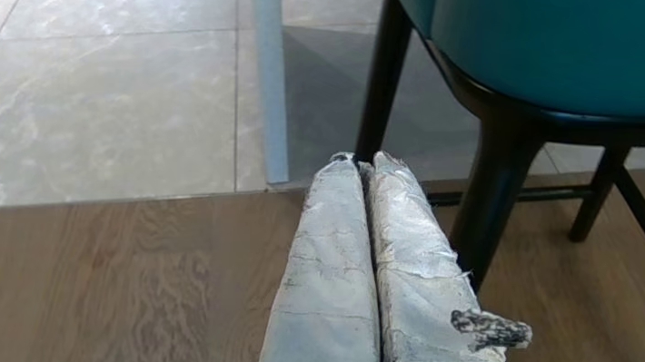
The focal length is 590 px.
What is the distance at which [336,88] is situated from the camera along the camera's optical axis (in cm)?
129.8

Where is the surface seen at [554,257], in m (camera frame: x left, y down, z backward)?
(-0.376, 0.125, -0.966)

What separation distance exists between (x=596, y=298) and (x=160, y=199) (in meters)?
0.737

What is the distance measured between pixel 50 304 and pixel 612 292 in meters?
0.864

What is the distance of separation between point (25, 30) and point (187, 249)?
0.863m

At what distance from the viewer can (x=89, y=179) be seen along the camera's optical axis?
107.6 centimetres

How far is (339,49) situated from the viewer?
4.628ft

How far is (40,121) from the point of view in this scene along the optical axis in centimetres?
119.2

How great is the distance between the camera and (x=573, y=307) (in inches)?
35.28

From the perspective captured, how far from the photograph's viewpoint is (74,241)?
96.5 centimetres

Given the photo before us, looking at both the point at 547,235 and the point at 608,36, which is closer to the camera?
the point at 608,36

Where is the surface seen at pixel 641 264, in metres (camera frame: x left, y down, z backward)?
(-0.516, 0.136, -0.962)

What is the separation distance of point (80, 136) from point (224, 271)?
462 millimetres

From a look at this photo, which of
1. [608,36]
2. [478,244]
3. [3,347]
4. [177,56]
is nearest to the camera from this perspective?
[608,36]

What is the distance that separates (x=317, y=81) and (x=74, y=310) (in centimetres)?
70.7

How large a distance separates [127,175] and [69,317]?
12.13 inches

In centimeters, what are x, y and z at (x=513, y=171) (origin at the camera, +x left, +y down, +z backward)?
(-12.9, -0.6, -40.5)

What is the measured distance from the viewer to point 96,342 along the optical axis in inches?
32.80

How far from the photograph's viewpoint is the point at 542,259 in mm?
962

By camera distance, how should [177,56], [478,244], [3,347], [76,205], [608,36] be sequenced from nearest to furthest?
[608,36] → [478,244] → [3,347] → [76,205] → [177,56]

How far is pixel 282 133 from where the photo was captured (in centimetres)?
100.0

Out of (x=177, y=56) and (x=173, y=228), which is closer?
(x=173, y=228)
